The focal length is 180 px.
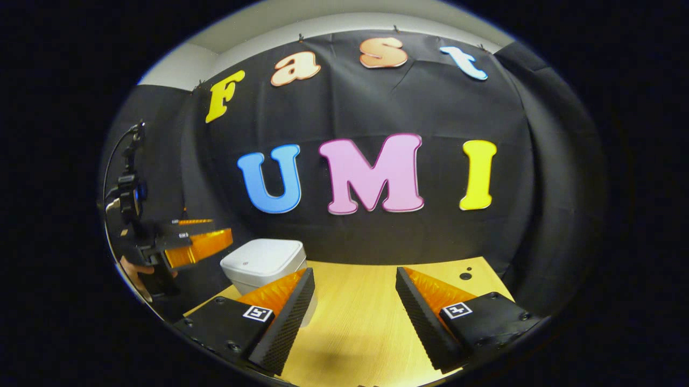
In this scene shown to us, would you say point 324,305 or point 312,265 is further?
point 312,265

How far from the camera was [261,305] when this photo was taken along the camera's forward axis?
3.05 inches

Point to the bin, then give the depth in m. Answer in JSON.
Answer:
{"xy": [264, 260], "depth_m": 0.349}

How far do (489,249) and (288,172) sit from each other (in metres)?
0.985

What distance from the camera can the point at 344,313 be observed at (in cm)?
46.8

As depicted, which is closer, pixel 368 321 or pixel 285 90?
pixel 368 321

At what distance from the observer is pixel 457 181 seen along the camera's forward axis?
52.0 cm

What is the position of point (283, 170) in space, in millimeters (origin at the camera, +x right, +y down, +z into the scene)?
(-252, -125, 650)

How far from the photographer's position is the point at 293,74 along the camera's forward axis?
1.766 ft

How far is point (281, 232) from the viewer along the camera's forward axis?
0.762m

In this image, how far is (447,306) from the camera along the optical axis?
0.224 feet

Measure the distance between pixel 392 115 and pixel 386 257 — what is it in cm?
64.6

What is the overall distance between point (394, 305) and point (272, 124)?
0.922m

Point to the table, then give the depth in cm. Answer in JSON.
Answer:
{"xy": [355, 328], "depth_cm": 39.5}

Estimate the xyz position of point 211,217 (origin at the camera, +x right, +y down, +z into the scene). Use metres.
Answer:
(-0.763, 0.123, 0.745)

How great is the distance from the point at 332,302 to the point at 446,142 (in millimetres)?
770

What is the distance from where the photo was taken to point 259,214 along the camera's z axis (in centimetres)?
73.9

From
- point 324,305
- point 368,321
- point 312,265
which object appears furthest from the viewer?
point 312,265

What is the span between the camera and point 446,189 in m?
0.537
